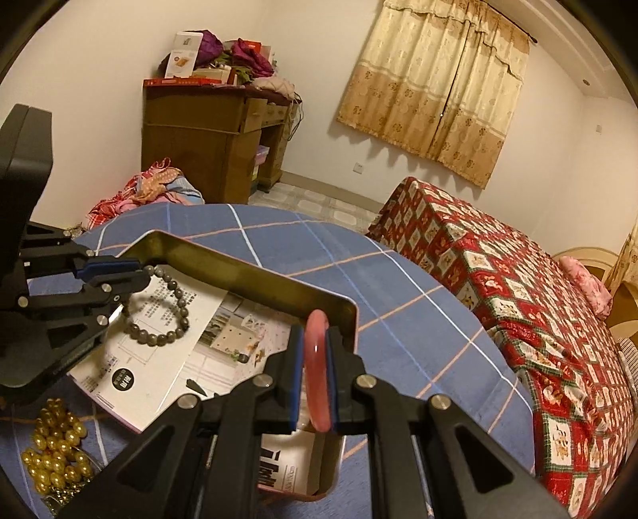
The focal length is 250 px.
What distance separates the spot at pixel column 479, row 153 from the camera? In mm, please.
Around 1620 mm.
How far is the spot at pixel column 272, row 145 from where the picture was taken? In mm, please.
That's 1643 mm.
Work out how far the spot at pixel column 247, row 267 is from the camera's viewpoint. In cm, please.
About 19.7 cm.
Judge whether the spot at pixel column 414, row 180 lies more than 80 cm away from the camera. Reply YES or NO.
YES
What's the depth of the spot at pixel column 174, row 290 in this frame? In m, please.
I'd say 0.195 m.
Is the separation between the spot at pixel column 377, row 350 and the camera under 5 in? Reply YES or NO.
NO
